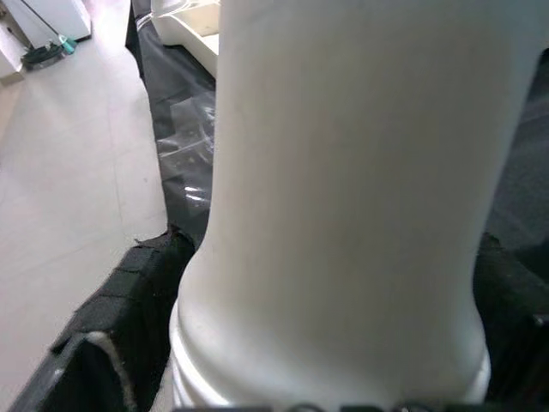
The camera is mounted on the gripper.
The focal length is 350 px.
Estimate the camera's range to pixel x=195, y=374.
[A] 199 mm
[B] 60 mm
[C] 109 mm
B
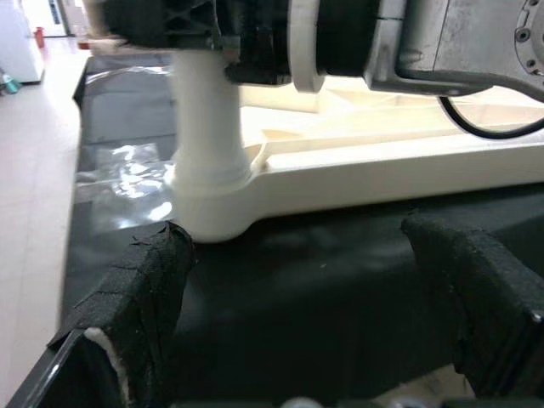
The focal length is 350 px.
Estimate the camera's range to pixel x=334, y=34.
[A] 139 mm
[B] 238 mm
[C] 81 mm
A
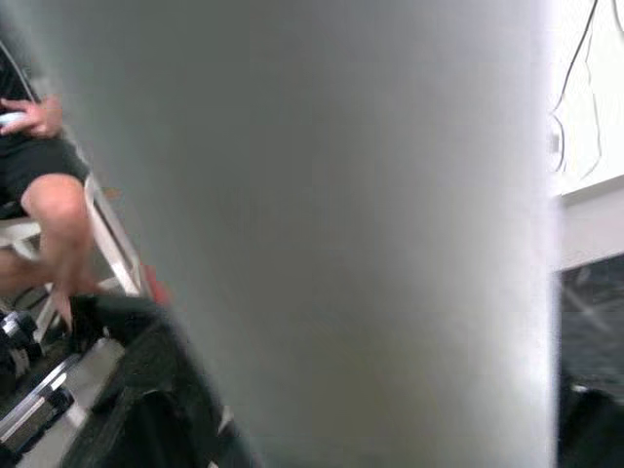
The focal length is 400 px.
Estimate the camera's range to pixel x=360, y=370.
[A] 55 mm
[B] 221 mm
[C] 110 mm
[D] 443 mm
A
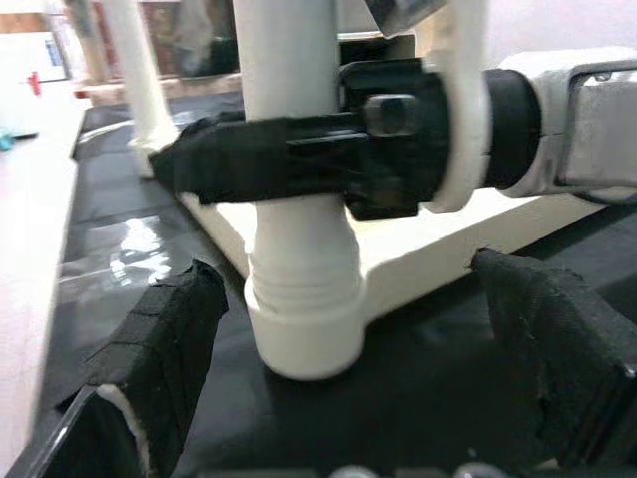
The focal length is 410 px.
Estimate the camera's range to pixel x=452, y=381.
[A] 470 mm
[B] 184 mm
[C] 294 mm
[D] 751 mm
B
